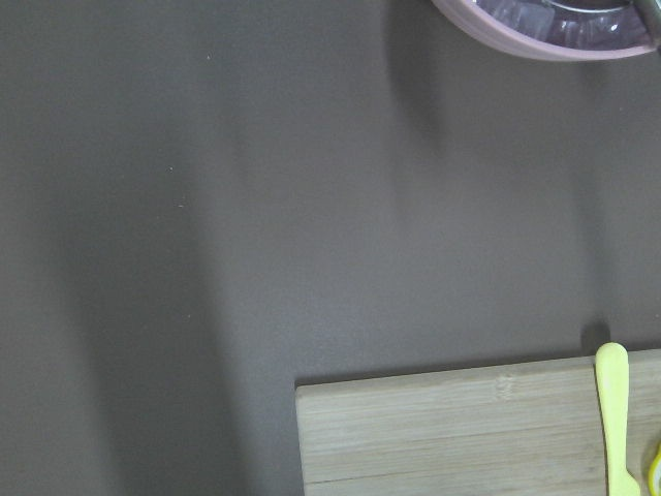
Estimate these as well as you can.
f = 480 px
Distance (the surface at (477, 369), the surface at (467, 438)) (meters): 0.049
measured depth of the wooden cutting board @ (465, 435) (meters): 0.336
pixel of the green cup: Green cup not found
